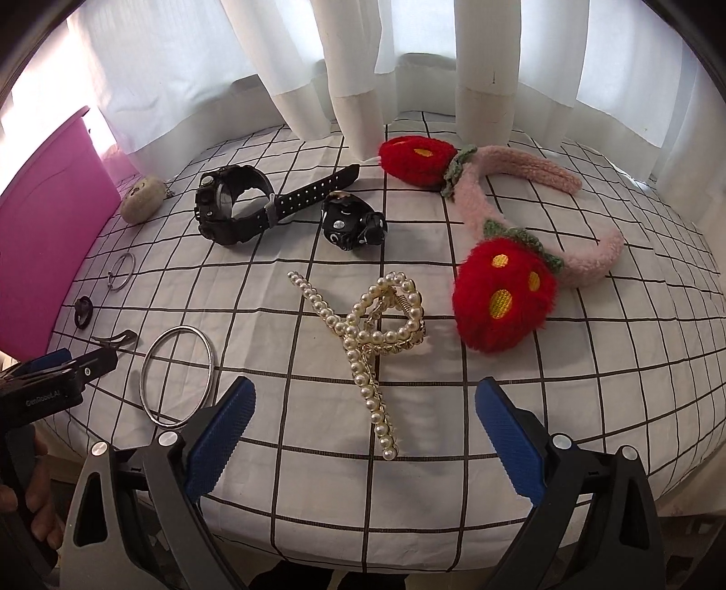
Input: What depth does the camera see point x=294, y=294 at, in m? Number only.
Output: 0.170
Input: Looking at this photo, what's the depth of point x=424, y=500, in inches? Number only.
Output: 4.2
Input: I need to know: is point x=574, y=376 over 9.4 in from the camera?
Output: No
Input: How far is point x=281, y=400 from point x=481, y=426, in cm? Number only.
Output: 10.5
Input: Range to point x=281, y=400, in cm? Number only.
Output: 13.8
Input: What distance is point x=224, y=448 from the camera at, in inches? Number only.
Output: 3.1
